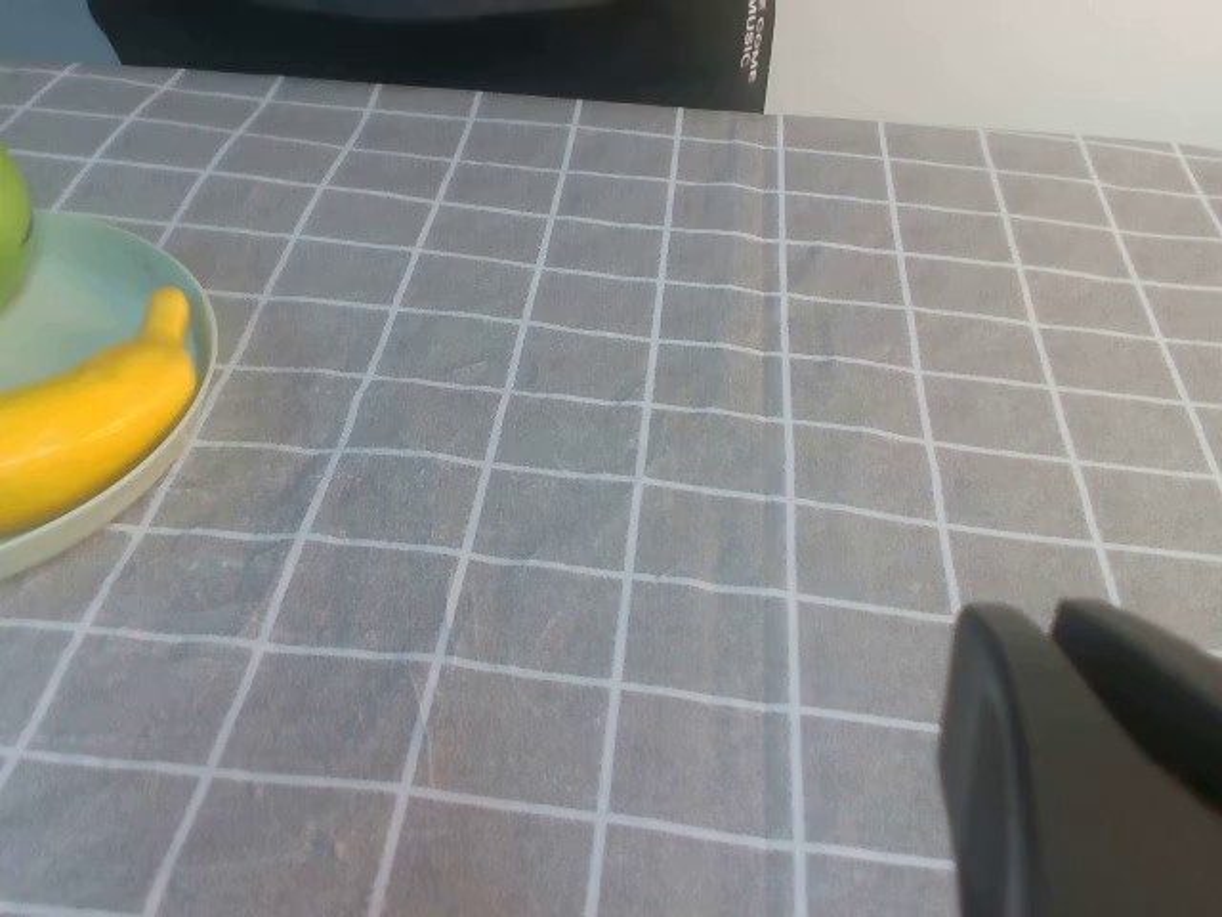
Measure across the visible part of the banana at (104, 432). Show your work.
Actual span ≈ 3.3 cm
Endpoints: (65, 374), (129, 469)
Span in pixels = √((129 - 65)² + (469 - 374)²) = 115 px
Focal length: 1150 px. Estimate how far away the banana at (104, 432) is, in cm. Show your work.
Depth = focal length × actual span / span in pixels = 1150 × 3.3 / 115 = 33.0 cm
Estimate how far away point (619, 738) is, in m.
0.307
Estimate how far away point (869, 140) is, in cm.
57.0
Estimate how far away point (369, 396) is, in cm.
39.9
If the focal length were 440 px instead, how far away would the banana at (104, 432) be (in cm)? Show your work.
Depth = focal length × actual span / span in pixels = 440 × 3.3 / 115 = 12.6 cm
